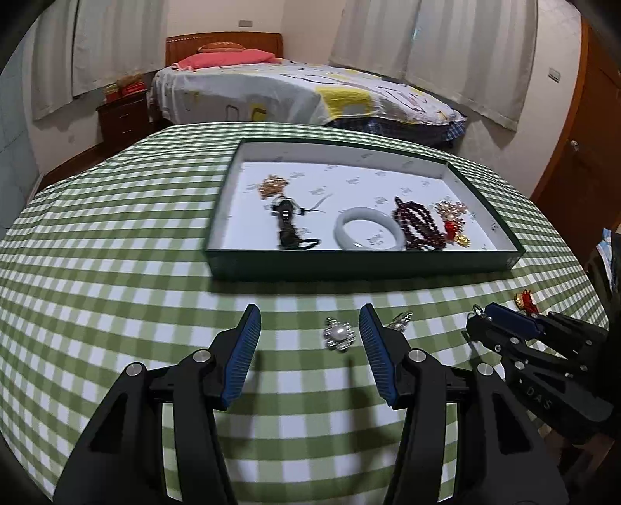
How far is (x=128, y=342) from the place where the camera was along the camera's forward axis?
124 mm

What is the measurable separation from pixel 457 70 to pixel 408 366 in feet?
6.148

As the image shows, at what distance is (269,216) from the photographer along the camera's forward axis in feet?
0.755

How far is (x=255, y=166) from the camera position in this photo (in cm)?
29.8

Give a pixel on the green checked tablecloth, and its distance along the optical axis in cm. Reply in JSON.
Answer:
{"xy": [117, 253], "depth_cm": 17.4}

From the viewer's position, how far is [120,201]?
228 millimetres

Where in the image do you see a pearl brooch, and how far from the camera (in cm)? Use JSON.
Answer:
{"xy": [339, 334], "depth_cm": 15.1}

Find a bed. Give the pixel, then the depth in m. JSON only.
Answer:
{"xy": [303, 89], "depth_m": 0.509}

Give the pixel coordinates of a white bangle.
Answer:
[367, 233]

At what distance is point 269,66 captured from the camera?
1283 millimetres

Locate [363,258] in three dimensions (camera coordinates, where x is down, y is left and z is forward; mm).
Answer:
(5, -37, 166)

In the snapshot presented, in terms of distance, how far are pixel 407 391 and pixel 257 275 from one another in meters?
0.131

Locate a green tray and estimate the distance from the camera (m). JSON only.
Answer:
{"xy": [349, 262], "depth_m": 0.168}

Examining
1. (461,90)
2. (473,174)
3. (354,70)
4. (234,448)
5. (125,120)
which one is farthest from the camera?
(354,70)

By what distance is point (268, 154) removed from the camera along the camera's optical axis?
0.307 m

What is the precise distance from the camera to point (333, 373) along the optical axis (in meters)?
0.136

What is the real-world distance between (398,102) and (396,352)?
99.2 centimetres

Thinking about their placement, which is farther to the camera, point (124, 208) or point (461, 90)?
point (461, 90)

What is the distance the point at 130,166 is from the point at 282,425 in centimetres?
40.4

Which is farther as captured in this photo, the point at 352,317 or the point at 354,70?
the point at 354,70

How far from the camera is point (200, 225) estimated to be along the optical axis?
21.2 cm

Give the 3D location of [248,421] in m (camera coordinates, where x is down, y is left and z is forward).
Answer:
(0.097, 0.035, 0.107)

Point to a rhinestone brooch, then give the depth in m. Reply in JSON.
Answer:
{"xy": [400, 321], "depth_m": 0.161}
